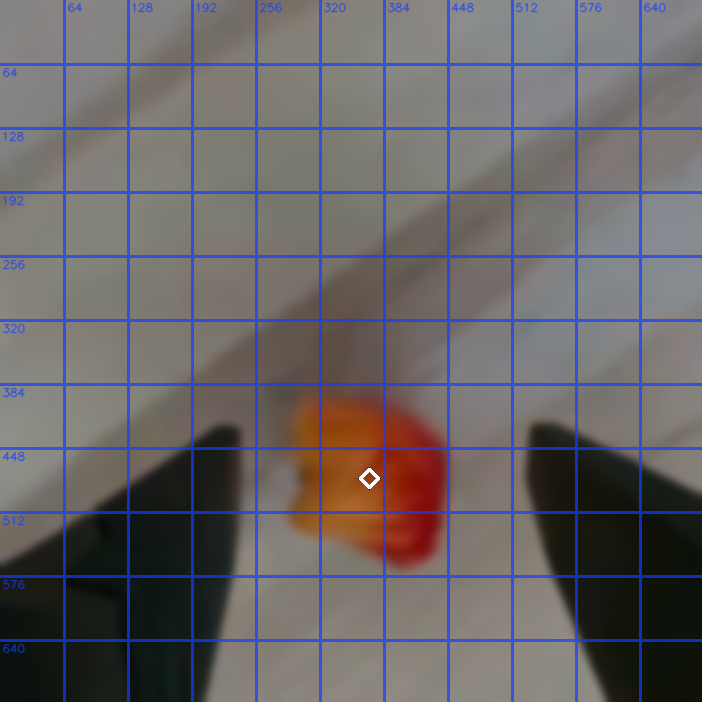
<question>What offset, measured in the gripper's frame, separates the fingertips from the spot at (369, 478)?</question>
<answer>left: 0.2cm, then down: 0.8cm, then forward: 0.3cm</answer>
